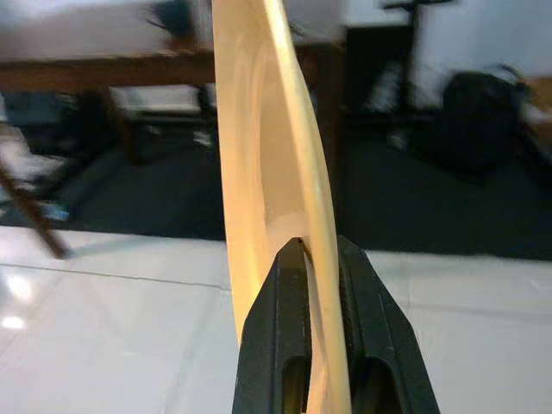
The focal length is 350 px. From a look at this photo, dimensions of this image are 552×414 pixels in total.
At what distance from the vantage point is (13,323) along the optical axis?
101.9 centimetres

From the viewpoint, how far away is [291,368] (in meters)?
0.06

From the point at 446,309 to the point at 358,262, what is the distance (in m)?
0.94

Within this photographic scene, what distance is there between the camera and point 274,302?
0.07 metres

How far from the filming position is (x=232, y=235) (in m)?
0.20

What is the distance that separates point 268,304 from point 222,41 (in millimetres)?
135

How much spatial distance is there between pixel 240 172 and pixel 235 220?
29mm

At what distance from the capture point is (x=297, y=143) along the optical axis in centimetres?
7.1

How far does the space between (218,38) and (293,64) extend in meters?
0.11

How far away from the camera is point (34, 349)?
3.089 feet

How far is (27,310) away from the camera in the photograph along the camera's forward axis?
1.05 metres

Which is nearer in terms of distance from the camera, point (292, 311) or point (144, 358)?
point (292, 311)

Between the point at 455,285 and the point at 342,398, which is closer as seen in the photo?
the point at 342,398

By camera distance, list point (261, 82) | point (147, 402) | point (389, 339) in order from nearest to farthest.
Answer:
point (389, 339) < point (261, 82) < point (147, 402)

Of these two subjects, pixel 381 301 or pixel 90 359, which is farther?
pixel 90 359

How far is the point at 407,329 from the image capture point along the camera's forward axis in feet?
0.23

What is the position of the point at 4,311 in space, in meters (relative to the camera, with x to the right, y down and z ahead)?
(-0.821, 0.329, 1.053)

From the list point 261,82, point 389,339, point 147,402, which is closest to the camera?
point 389,339

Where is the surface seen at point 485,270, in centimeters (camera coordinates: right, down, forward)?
(57.9, 18.7, 96.4)

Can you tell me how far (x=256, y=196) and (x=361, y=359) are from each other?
0.12 meters

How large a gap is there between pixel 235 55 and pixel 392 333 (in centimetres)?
13.6

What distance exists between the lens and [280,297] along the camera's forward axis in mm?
75

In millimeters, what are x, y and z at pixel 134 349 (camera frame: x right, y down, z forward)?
(-372, 383, 908)
